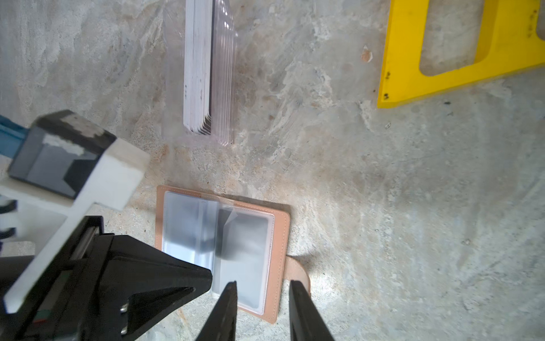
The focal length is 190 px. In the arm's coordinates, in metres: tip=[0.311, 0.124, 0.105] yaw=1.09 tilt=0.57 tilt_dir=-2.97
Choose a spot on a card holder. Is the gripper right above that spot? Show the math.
Card holder: pixel (282, 236)
Going straight down, the gripper lands at: (296, 238)
Offset right in the image ~ -0.011 m
Offset up in the image ~ 0.002 m
Image right, in the arm's axes = (cos(yaw), sin(yaw)) = (cos(1.09), sin(1.09)) = (0.462, 0.887)
Image up, in the arm's axes = (-sin(yaw), cos(yaw)) = (-0.887, 0.462)
Move = offset right * image right + offset up * image up = -0.011 * (0.462, 0.887) + 0.002 * (-0.887, 0.462) = (-0.007, -0.009) m
Target = tip + move = (0.311, 0.124) + (-0.007, -0.009) = (0.304, 0.115) m
Distance to move = sqrt((-0.007)**2 + (-0.009)**2) = 0.011 m
Lined up (within 0.02 m)? 0.011 < 0.02, so yes
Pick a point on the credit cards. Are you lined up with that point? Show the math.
Credit cards: pixel (197, 68)
Going straight down, the gripper lands at: (296, 238)
Offset right in the image ~ -0.050 m
Offset up in the image ~ 0.119 m
Image right, in the arm's axes = (cos(yaw), sin(yaw)) = (cos(1.09), sin(1.09)) = (0.462, 0.887)
Image up, in the arm's axes = (-sin(yaw), cos(yaw)) = (-0.887, 0.462)
Move = offset right * image right + offset up * image up = -0.050 * (0.462, 0.887) + 0.119 * (-0.887, 0.462) = (-0.129, 0.011) m
Target = tip + move = (0.311, 0.124) + (-0.129, 0.011) = (0.182, 0.135) m
Distance to move = sqrt((-0.129)**2 + 0.011**2) = 0.129 m
Lined up (within 0.02 m)? 0.129 >= 0.02, so no
